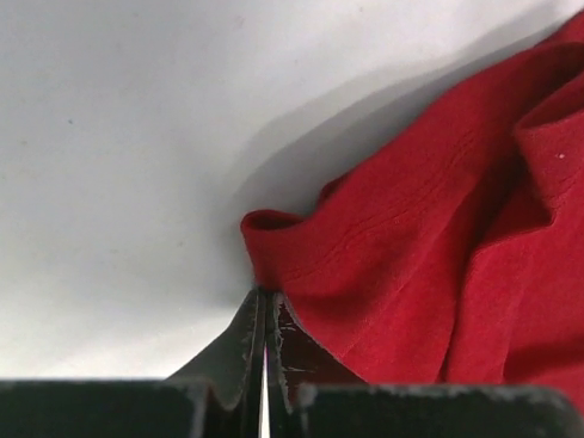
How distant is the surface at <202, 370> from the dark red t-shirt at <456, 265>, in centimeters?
12.7cm.
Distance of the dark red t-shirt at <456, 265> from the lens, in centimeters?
18.1cm.
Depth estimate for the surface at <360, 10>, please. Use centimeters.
12.1cm.
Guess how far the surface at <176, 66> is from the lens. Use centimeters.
10.4cm.
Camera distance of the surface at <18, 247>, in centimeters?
10.5cm.
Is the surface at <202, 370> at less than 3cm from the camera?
No.
